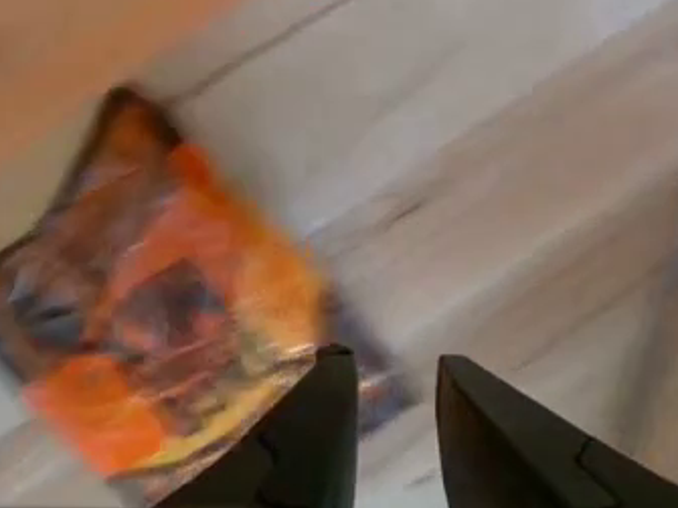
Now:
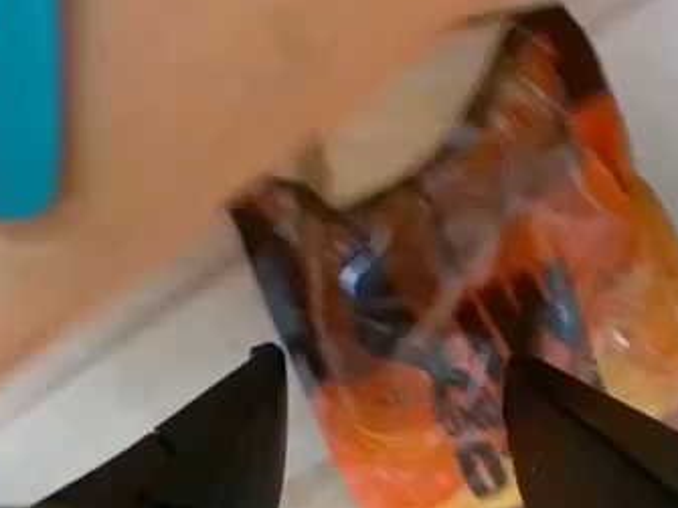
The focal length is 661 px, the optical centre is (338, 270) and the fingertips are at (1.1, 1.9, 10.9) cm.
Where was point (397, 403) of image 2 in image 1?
[94, 384]
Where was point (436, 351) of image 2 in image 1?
[111, 341]
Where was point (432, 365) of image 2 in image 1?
[112, 352]
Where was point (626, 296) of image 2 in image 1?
[245, 274]
